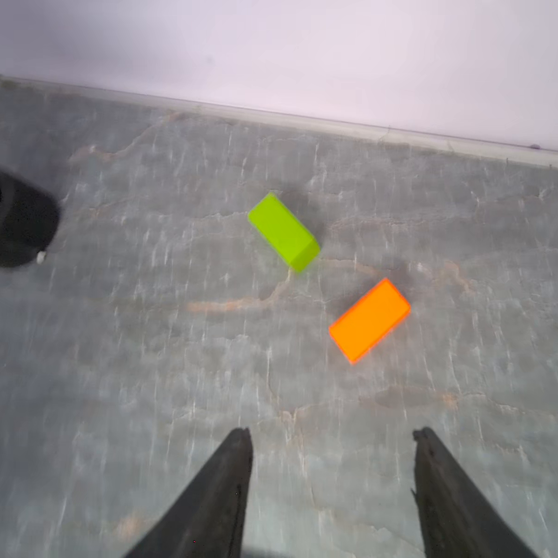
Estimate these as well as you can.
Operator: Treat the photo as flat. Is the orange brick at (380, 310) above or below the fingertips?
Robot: Above
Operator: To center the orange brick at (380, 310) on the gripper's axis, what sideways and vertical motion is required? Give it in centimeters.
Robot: Right 4.0 cm / down 4.5 cm
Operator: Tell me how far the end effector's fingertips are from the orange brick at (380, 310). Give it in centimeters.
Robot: 15.4 cm
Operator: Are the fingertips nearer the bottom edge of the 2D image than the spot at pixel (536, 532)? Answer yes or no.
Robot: No
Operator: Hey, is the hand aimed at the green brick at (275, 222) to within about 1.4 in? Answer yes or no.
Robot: No
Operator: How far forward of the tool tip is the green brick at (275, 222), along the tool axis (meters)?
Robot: 0.198 m
